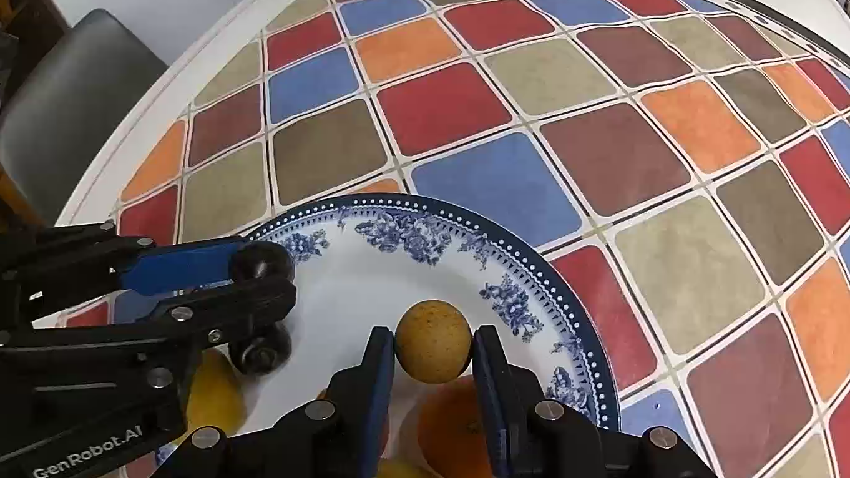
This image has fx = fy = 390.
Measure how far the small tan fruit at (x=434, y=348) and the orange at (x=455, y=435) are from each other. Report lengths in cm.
3.2 centimetres.

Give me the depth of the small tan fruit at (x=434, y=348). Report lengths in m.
0.110 metres.

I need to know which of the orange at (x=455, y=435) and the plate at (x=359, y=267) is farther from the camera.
The plate.

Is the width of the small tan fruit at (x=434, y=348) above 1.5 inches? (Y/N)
N.

